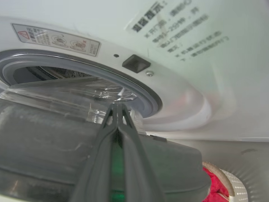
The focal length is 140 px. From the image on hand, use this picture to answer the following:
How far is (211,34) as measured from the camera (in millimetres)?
84

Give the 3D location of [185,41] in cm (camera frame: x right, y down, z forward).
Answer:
(3.3, -3.9, 9.4)

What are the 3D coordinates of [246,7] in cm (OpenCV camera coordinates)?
(5.2, -4.3, 6.7)

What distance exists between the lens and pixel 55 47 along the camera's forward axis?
134 mm

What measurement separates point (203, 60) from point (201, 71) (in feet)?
0.057

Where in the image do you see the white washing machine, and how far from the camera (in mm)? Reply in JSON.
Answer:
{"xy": [231, 84], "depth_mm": 136}

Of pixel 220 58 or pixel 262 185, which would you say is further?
pixel 262 185

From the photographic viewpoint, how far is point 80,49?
12.9cm

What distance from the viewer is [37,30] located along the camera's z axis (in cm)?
10.8

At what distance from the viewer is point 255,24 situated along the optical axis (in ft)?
0.248

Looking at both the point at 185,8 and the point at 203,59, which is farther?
the point at 203,59

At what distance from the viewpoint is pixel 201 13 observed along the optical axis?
72 mm

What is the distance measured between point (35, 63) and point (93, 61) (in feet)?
0.271

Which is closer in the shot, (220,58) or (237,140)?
(220,58)

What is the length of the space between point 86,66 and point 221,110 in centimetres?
19.7

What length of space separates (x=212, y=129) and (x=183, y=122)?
75 mm

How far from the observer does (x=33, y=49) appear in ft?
0.458

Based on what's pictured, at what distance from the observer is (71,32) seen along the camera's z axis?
10.6cm
